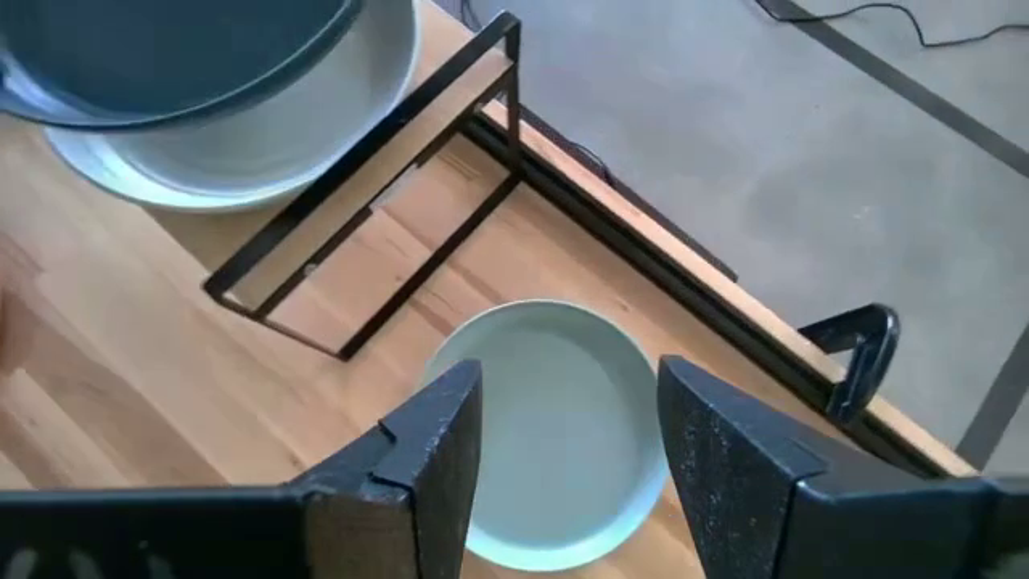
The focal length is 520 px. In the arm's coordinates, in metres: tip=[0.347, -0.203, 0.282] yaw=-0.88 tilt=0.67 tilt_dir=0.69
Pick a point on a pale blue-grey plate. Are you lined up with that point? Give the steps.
Pale blue-grey plate: pixel (539, 427)
Going straight down, the gripper lands at: (538, 436)
Gap right in the image ≈ 0.001 m
Gap up in the image ≈ 0.007 m
Image right, in the arm's axes = (cos(yaw), sin(yaw)) = (cos(-0.88), sin(-0.88)) = (0.637, -0.771)
Image up, in the arm's axes = (-sin(yaw), cos(yaw)) = (0.771, 0.637)
Move = gap right × image right + gap up × image up = 0.001 × (0.637, -0.771) + 0.007 × (0.771, 0.637) = (0.006, 0.004) m
New position = tip + move = (0.347, -0.203) + (0.006, 0.004) = (0.353, -0.199) m
Distance to move = √(0.006² + 0.004²) = 0.007 m
Lined up (within 0.02 m)? 0.007 < 0.02, so yes
